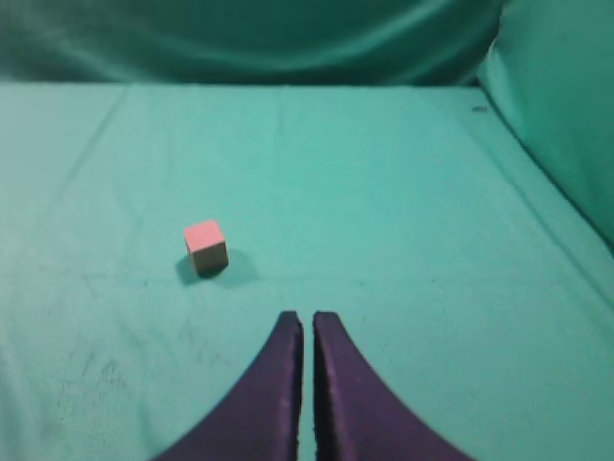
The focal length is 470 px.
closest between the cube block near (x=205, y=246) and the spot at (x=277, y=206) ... cube block near (x=205, y=246)
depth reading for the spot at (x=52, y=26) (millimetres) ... 637
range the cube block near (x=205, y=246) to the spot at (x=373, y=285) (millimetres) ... 153
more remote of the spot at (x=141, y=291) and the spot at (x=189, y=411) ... spot at (x=141, y=291)
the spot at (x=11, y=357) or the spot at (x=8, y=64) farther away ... spot at (x=8, y=64)
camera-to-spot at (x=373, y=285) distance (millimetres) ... 421
